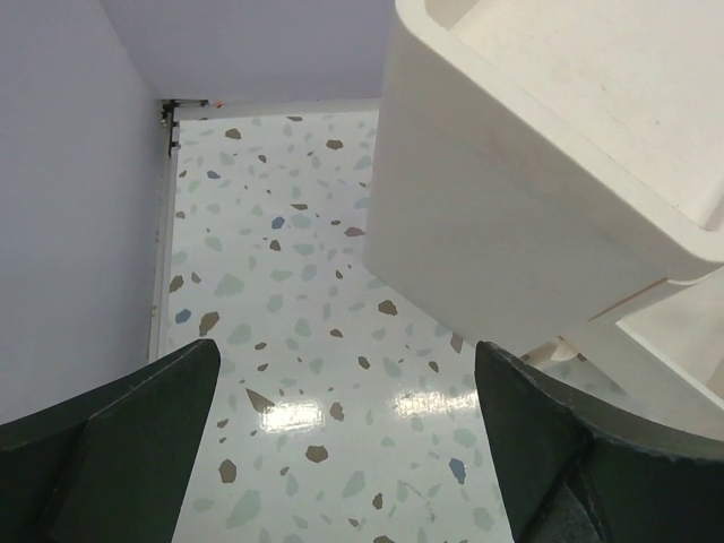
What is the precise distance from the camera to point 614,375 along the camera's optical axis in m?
0.32

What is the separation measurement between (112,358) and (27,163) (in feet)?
0.57

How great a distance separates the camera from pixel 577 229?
21.8cm

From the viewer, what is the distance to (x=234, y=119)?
51.0 centimetres

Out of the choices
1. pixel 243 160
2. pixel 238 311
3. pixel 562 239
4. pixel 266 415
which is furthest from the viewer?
pixel 243 160

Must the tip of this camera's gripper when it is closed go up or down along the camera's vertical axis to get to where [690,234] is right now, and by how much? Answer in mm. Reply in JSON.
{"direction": "up", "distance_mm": 42}

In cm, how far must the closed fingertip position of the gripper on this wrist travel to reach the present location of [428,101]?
13.6

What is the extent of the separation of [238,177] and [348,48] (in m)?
0.19

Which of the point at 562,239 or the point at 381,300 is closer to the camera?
the point at 562,239

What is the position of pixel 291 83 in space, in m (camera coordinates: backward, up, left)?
(-0.521, 0.228, 0.093)

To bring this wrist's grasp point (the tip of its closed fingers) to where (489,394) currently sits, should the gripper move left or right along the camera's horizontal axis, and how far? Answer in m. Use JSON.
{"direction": "right", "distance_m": 0.044}

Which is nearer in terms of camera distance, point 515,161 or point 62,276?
point 515,161

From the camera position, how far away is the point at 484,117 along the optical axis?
0.20 metres

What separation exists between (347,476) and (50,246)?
0.29 meters

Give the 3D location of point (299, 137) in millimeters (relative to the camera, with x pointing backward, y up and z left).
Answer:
(-505, 158, 80)

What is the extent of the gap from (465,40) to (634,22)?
10.4 cm

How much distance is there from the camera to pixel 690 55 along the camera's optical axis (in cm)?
24.5

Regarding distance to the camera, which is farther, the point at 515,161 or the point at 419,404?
the point at 419,404

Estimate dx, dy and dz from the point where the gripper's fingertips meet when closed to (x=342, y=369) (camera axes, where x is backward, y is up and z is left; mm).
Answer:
(-261, -63, 17)

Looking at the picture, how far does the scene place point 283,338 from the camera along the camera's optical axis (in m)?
0.42

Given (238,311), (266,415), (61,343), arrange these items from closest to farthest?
1. (61,343)
2. (266,415)
3. (238,311)

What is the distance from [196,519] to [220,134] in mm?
390

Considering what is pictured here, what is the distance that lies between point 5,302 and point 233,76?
1.144 ft

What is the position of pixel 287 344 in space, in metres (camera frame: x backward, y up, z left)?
(-0.415, -0.065, 0.077)

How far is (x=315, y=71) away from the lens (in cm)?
50.9

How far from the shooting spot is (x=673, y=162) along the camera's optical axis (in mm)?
216

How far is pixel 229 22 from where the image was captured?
1.463ft
